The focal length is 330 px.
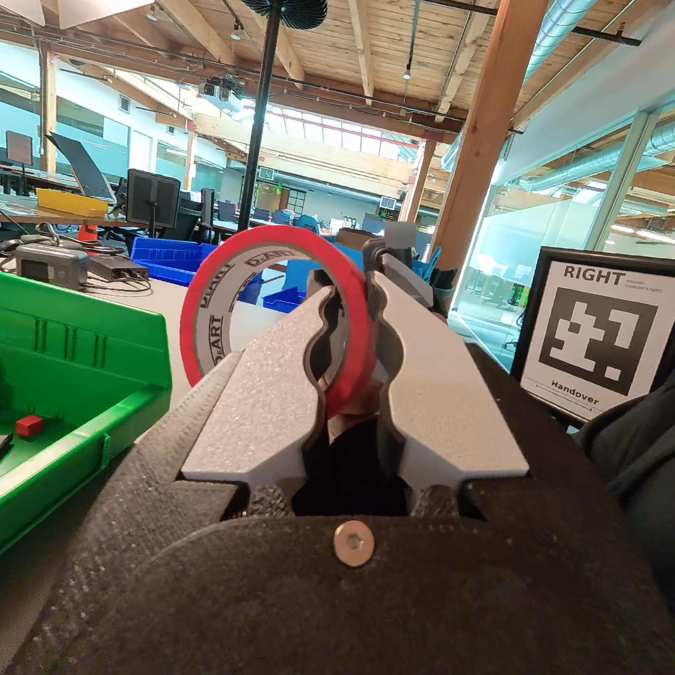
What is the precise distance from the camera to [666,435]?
0.887 ft

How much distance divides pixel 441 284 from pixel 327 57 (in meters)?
4.899

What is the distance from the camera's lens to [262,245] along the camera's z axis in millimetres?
148

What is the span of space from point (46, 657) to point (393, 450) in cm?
5.8

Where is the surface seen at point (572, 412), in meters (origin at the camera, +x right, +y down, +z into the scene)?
(0.435, 0.135, 0.601)

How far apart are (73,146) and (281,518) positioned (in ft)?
10.685

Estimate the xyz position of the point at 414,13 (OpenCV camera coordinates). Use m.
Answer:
(0.803, -3.356, 3.210)

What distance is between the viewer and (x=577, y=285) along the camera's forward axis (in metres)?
0.572

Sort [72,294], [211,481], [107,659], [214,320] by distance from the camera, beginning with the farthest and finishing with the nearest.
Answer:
[72,294]
[214,320]
[211,481]
[107,659]

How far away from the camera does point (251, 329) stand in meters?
0.562

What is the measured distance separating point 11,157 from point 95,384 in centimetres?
563.1

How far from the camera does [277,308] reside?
74.0 centimetres

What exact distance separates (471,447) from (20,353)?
1.086 feet

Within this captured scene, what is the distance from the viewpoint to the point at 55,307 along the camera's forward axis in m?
0.256

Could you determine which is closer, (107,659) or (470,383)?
(107,659)

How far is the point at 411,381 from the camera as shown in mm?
83

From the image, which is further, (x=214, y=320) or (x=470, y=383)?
(x=214, y=320)

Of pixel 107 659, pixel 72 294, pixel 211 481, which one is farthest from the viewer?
pixel 72 294

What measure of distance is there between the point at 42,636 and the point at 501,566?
2.50 inches

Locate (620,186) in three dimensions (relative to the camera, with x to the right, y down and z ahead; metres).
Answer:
(2.277, -1.212, 2.492)

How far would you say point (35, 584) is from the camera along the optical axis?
0.569ft

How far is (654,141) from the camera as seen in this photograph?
2.445 meters
